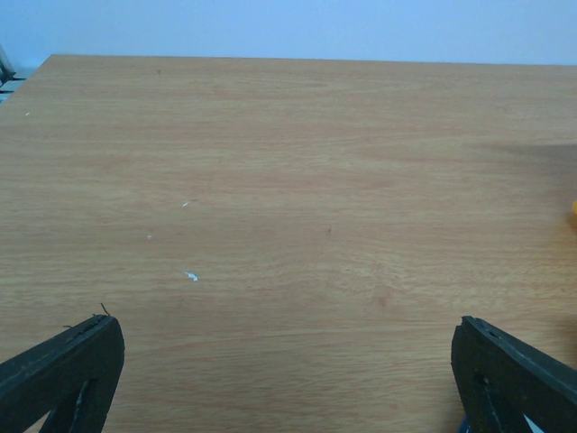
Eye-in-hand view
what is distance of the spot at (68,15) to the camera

Approximately 0.375 meters

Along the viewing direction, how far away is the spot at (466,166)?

Approximately 0.288 meters

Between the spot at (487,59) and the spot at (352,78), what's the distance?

Approximately 0.188 meters

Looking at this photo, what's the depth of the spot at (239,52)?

Approximately 0.413 meters

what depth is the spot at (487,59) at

Approximately 0.436 meters

